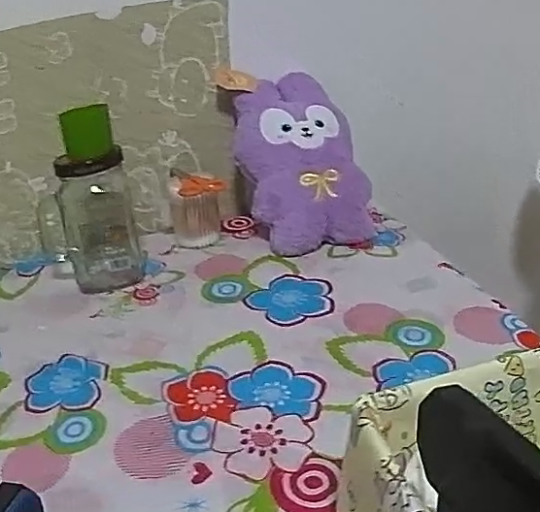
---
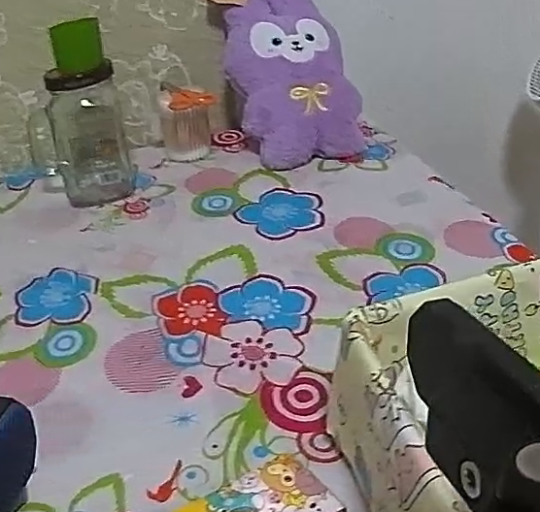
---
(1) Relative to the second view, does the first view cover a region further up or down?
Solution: up
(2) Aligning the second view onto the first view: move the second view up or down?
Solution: down
